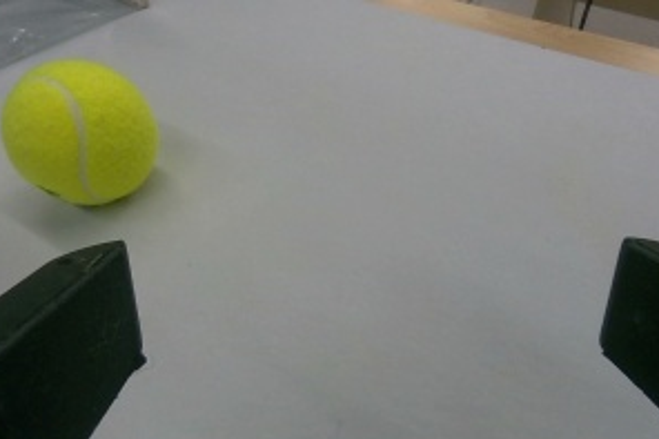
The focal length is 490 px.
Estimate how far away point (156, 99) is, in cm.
31.6
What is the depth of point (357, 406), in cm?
17.9
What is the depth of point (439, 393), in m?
0.182
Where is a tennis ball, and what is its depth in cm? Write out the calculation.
Location: (79, 123)
Edge pixels: (80, 61), (80, 203)
Span in the image = 203 - 61 = 142 px
True span ≈ 6.3 cm
Distance = focal length · true span / span in the image = 490 · 6.3 / 142 = 21.7 cm
